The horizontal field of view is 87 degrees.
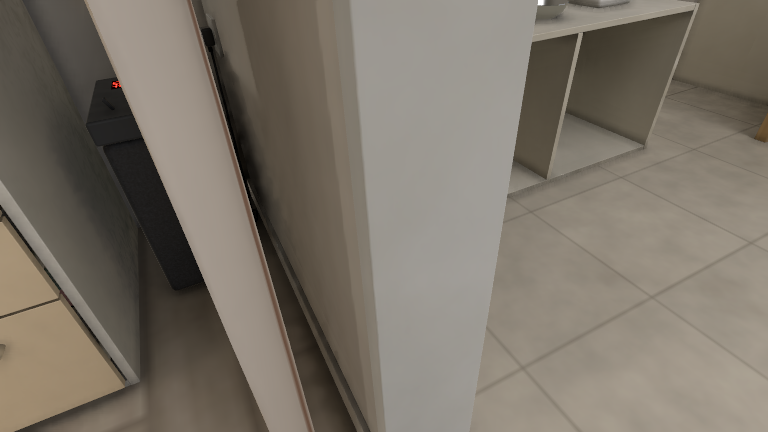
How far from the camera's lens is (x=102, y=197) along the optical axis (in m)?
1.019

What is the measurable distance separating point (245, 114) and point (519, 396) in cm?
83.3

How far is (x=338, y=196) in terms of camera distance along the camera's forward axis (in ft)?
1.355

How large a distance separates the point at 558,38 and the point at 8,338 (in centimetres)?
140.9

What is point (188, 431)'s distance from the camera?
763mm

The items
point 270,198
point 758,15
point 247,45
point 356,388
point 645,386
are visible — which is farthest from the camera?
point 758,15

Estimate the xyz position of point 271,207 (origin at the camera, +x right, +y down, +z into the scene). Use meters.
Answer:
(-0.285, -0.022, 1.037)

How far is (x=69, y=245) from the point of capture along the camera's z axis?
72.1cm

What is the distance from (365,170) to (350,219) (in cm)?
10.1

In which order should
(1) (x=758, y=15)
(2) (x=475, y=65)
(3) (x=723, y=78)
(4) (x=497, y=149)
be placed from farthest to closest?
(3) (x=723, y=78), (1) (x=758, y=15), (4) (x=497, y=149), (2) (x=475, y=65)

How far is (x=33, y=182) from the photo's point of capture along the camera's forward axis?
662 mm

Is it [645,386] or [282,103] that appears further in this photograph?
[645,386]

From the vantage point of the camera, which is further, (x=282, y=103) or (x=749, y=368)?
(x=749, y=368)

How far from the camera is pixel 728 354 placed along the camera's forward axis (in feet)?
2.765

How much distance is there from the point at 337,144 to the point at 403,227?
9.4 centimetres

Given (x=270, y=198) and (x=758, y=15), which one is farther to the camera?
(x=758, y=15)

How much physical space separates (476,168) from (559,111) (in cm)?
103.3

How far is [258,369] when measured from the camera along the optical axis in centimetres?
52.0

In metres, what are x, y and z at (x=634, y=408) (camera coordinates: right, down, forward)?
(0.466, 0.358, 0.761)

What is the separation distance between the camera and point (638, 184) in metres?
1.367

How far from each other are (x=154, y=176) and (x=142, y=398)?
1.493 ft

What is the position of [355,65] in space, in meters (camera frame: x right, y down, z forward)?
(-0.018, -0.096, 0.261)

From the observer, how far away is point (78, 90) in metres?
1.043
